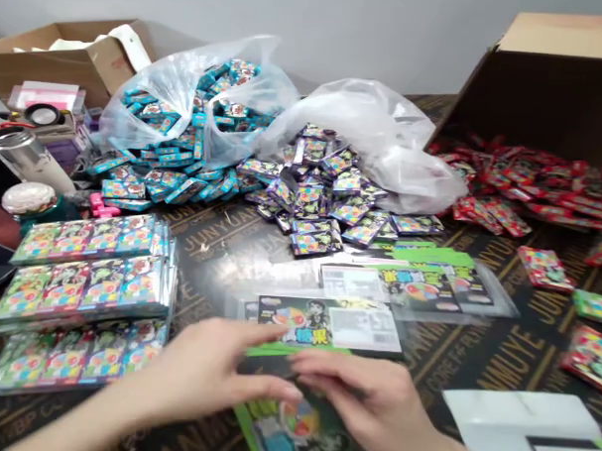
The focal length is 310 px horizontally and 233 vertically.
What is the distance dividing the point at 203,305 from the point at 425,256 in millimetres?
375

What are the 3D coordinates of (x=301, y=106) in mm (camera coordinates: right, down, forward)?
(4, -287, 537)

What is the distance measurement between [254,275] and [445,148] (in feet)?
1.89

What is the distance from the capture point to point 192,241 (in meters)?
0.56

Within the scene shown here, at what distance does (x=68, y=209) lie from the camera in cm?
52.3

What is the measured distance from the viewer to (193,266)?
540 millimetres

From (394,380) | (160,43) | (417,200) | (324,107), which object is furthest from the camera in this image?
(160,43)

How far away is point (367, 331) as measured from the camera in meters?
0.50

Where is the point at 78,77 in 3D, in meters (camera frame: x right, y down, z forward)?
(-0.468, -0.407, 0.517)

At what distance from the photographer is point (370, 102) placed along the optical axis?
1.925 ft

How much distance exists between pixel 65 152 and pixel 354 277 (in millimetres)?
633

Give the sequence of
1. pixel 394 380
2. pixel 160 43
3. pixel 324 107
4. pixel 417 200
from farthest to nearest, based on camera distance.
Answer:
pixel 160 43 → pixel 417 200 → pixel 324 107 → pixel 394 380

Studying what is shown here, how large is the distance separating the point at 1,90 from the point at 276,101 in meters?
0.61

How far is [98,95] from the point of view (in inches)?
21.99

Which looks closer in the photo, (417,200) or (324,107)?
(324,107)

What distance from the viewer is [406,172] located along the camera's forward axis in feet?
1.95

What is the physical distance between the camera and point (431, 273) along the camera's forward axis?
56.9cm

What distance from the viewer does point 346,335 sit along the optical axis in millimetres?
495

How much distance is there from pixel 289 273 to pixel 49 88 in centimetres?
69.8

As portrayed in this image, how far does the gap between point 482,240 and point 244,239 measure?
1.406 ft

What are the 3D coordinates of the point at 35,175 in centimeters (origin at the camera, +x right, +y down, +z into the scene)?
(-47.7, -10.9, 47.3)
